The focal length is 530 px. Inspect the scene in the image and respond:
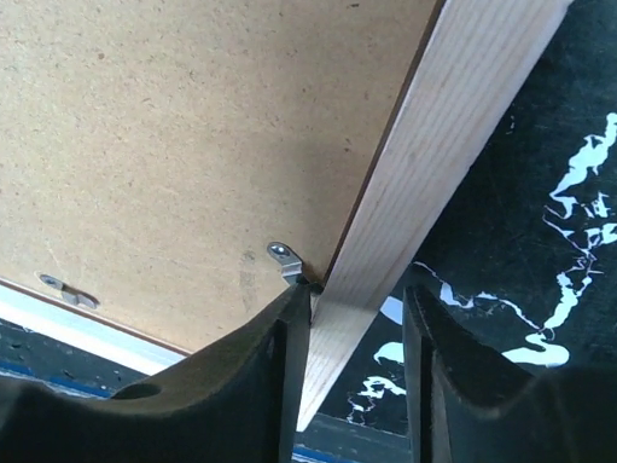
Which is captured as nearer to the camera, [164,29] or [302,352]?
[164,29]

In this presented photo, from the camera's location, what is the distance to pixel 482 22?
3.14 inches

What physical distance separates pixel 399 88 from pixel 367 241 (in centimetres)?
4.1

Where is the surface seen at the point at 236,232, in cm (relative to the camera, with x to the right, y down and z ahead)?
(-2.0, 0.0, 15.0)

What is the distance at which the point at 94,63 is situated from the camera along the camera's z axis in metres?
0.121

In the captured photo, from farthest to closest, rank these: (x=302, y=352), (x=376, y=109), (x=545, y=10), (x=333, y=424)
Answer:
(x=333, y=424) → (x=302, y=352) → (x=376, y=109) → (x=545, y=10)

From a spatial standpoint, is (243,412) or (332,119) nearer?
(243,412)

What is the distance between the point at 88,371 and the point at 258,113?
26.4 cm

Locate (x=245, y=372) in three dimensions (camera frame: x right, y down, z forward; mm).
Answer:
(-10, 22, 84)

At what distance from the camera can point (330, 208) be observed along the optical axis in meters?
0.130

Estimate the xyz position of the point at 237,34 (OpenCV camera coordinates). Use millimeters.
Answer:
(-13, -38, 103)

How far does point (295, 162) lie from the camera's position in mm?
123

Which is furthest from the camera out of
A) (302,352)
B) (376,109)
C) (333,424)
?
(333,424)

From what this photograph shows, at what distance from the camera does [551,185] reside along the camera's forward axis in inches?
4.31

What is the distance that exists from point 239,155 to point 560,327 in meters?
0.102

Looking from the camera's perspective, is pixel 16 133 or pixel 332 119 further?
pixel 16 133

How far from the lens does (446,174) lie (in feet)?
0.342

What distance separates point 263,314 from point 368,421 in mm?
152

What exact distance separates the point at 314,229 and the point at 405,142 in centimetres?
4.4

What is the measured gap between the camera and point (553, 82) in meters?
0.092

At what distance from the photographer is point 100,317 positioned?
0.741ft

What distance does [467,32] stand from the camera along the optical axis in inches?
3.22

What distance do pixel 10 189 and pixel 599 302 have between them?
176 millimetres
